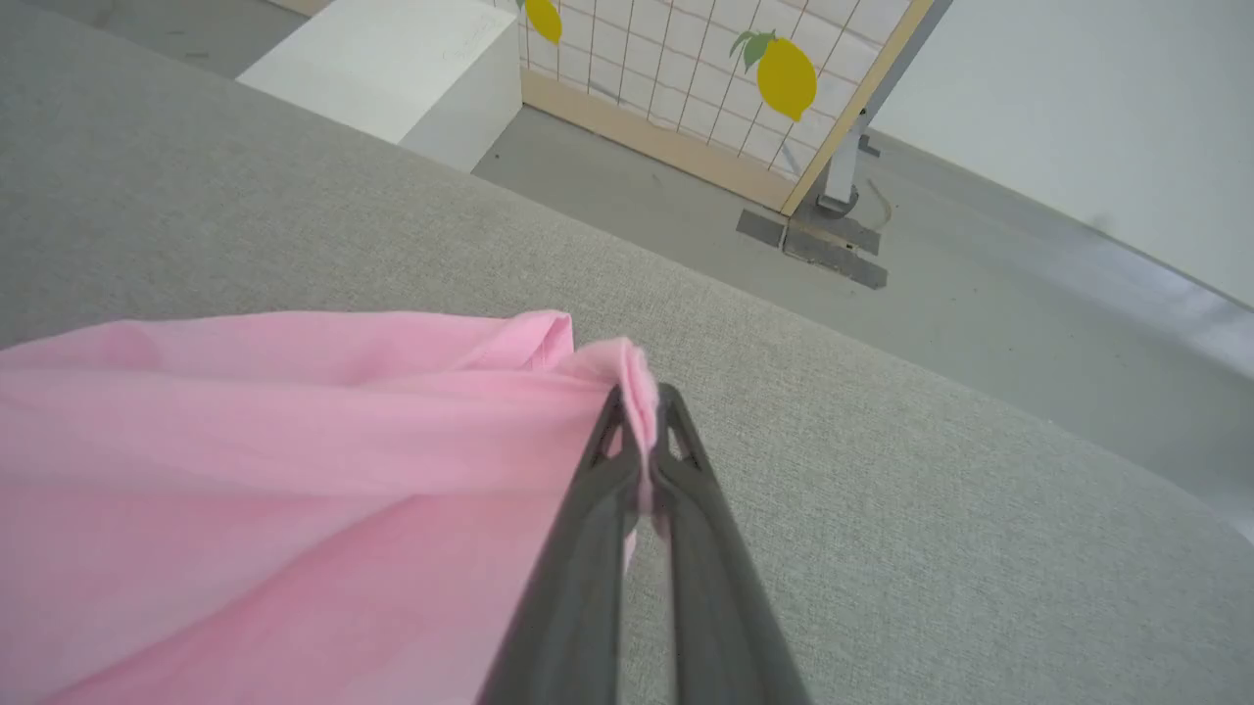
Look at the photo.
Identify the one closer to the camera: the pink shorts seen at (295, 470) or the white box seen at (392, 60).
pink shorts

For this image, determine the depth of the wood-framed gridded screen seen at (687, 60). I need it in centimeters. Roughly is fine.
63

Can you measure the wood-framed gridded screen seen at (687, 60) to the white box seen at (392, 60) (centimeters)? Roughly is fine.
38

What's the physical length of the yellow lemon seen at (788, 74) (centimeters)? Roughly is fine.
12

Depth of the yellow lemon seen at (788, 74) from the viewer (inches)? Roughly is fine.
23

